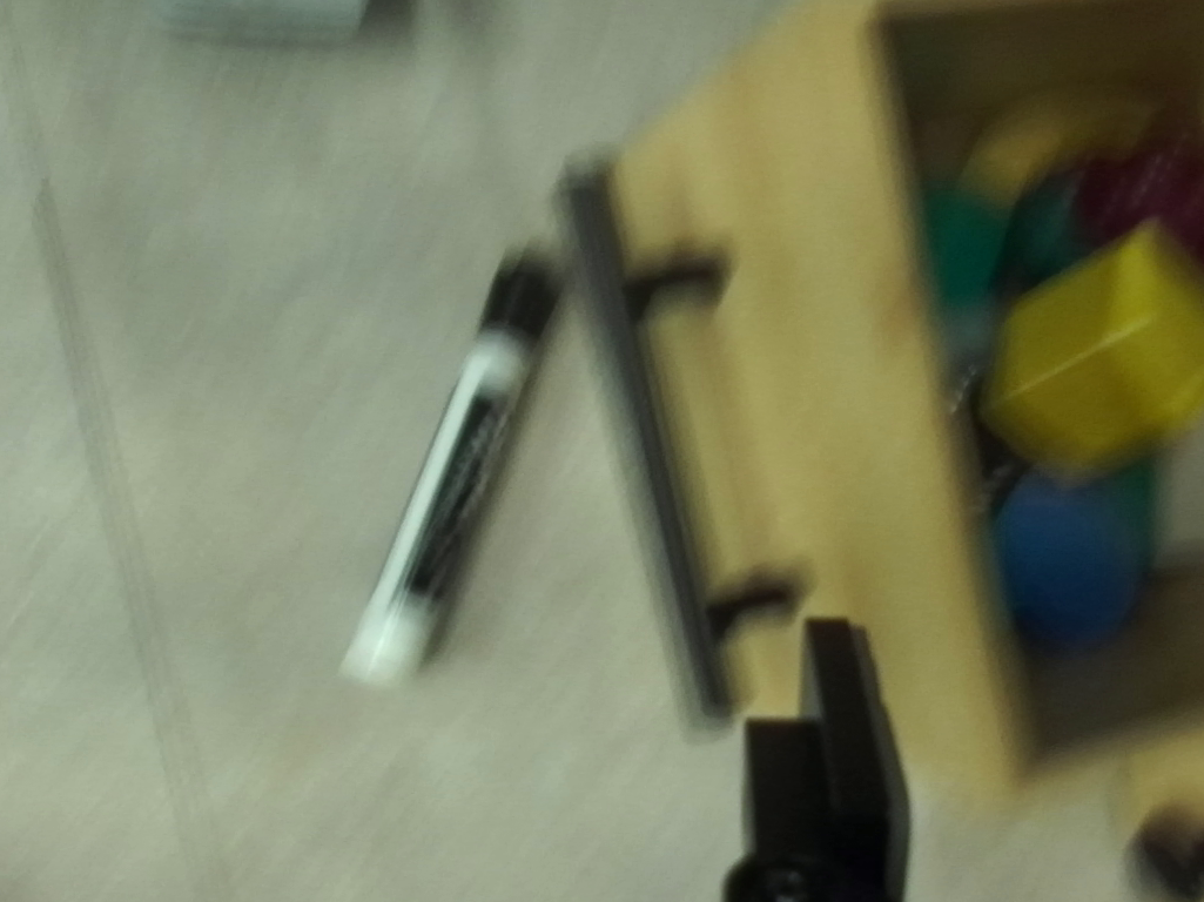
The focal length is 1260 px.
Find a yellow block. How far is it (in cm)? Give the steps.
Pixel: (1109, 349)
Edge pixels: (1055, 278), (1154, 444)
Size in the image = √((1154 − 1055)² + (444 − 278)²) = 193 px
True size ≈ 4.9 cm
Depth = focal length × true size / size in the image = 1260 × 4.9 / 193 = 32.0 cm
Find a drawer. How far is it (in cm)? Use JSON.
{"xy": [812, 446], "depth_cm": 25.6}
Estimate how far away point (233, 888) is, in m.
0.332
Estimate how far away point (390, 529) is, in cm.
33.7
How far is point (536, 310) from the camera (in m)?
0.332
